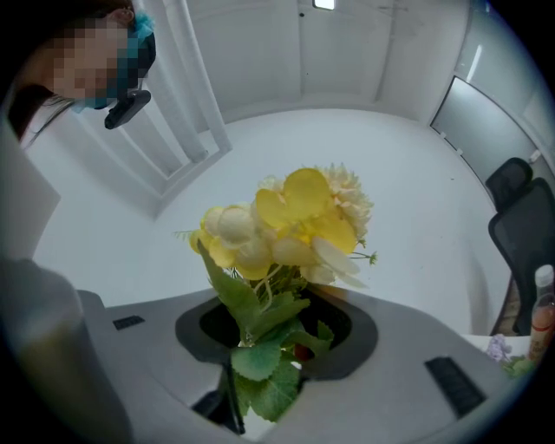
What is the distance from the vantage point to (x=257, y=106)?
1.462 meters

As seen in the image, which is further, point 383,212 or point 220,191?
point 220,191

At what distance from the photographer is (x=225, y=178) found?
0.696 metres

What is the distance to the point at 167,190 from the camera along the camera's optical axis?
0.727m

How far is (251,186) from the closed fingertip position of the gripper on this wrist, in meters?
0.590

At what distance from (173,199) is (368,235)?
1.049 m

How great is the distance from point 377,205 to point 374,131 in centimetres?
82.0

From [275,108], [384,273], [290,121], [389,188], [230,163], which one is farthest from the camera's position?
[275,108]

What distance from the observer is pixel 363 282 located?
40.1 centimetres

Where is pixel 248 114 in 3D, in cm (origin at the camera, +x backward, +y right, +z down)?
(-142.7, -37.4, -136.7)

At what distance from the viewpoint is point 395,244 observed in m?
0.441

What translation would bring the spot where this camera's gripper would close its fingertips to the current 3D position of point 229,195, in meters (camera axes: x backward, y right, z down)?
(-0.527, -0.234, -0.173)

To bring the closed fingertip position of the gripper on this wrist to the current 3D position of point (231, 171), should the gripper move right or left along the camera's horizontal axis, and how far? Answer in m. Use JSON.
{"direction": "left", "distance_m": 0.255}

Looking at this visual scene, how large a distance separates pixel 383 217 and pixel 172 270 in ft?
3.277

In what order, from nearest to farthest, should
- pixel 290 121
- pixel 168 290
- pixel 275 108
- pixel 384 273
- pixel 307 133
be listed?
pixel 384 273
pixel 168 290
pixel 307 133
pixel 290 121
pixel 275 108

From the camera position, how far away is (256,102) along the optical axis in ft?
4.661

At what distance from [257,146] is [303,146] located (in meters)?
0.307

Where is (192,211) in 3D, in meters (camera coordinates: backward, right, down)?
(-0.619, -0.447, -0.043)

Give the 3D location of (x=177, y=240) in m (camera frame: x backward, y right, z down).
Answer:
(-0.549, -0.490, 0.105)

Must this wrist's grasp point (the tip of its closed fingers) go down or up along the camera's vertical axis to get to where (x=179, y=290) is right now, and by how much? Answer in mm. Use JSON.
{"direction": "down", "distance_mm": 253}

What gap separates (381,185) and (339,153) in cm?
31.4

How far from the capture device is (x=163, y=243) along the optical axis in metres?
0.551

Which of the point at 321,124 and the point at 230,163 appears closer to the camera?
the point at 230,163

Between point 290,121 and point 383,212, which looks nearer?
point 383,212

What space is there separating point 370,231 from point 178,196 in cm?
103.6

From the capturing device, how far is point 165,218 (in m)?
0.620

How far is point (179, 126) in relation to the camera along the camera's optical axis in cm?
57.0
